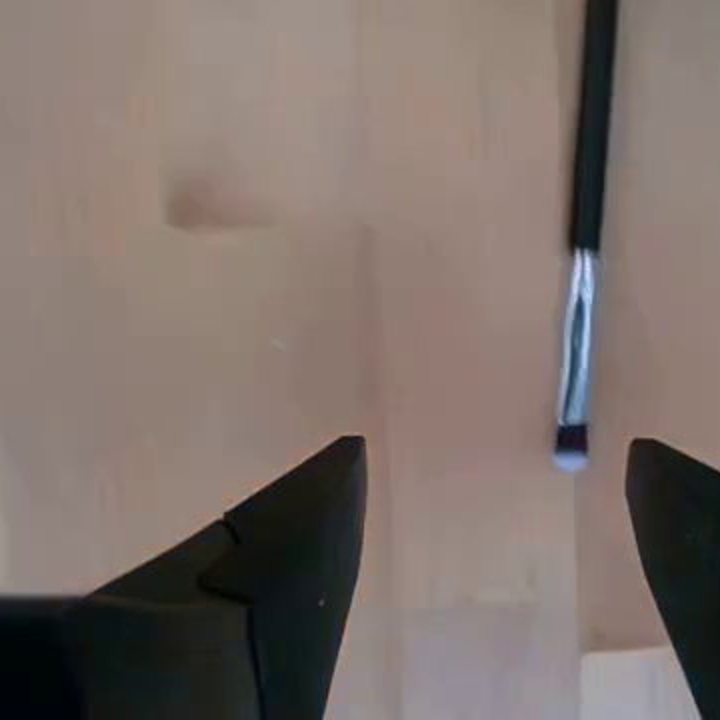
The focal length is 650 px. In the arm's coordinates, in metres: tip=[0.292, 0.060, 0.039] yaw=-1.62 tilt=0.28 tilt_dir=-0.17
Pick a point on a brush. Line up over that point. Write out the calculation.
Brush: at (583, 261)
Spot straight below the gripper: (478, 413)
Gap right in the picture: about 0.025 m
Gap up in the picture: about 0.037 m
Picture right, in the arm's axes = (cos(yaw), sin(yaw)) = (cos(-1.62), sin(-1.62)) = (-0.049, -0.999)
Picture up, in the arm's axes = (-sin(yaw), cos(yaw)) = (0.999, -0.049)
Move = gap right * picture right + gap up * picture up = 0.025 * (-0.049, -0.999) + 0.037 * (0.999, -0.049) = (0.036, -0.027) m
Goal = tip + move = (0.292, 0.060) + (0.036, -0.027) = (0.328, 0.033) m
Distance to move = sqrt(0.036^2 + (-0.027)^2) = 0.045 m
Lined up before the move (within 0.02 m)? 0.045 >= 0.02, so no
